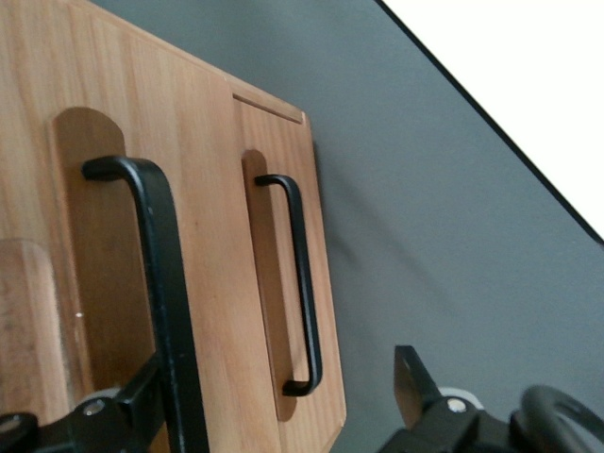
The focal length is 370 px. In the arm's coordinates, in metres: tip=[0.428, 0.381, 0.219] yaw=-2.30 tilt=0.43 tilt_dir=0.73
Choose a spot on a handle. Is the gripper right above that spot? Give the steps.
Handle: pixel (145, 178)
Where the gripper would land: (396, 260)
Offset right in the image: about -0.028 m
Offset up in the image: about 0.073 m
Image right, in the arm's axes = (cos(yaw), sin(yaw)) = (cos(-2.30), sin(-2.30)) = (-0.666, -0.746)
Image up, in the arm's axes = (-sin(yaw), cos(yaw)) = (0.746, -0.666)
Move = offset right * image right + offset up * image up = -0.028 * (-0.666, -0.746) + 0.073 * (0.746, -0.666) = (0.073, -0.028) m
Goal = tip + move = (0.428, 0.381) + (0.073, -0.028) = (0.501, 0.353) m
Distance to move = sqrt(0.073^2 + (-0.028)^2) = 0.078 m
Lined up (within 0.02 m)? 0.078 >= 0.02, so no
